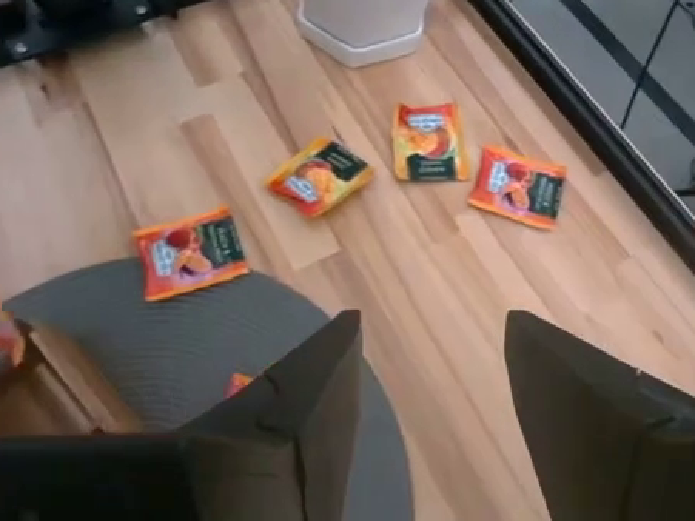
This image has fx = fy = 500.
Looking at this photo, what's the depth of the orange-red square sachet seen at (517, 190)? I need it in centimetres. About 43.3cm
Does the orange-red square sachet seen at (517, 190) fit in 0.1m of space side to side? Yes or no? Yes
